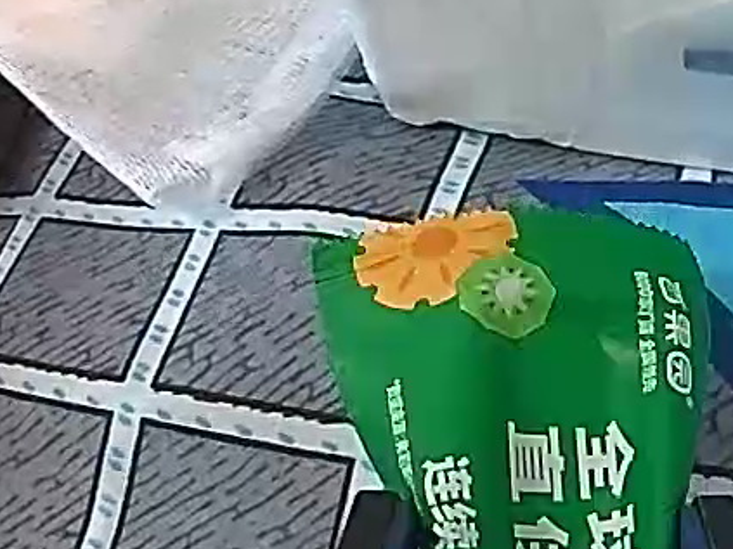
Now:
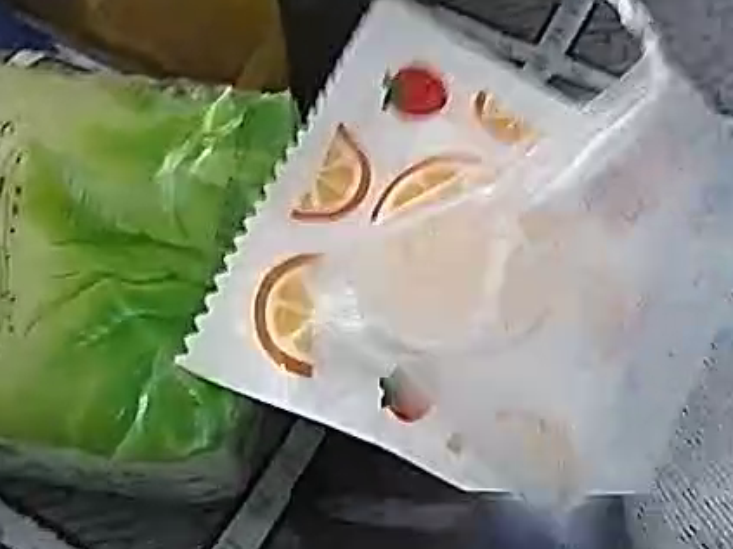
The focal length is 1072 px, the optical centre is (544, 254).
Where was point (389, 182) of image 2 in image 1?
out of view
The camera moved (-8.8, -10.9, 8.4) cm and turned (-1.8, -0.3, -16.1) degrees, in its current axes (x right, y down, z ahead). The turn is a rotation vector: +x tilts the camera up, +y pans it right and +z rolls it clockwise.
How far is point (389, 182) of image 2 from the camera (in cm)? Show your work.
In image 1: out of view, so can't triangulate
Estimated depth ≈ 14.2 cm
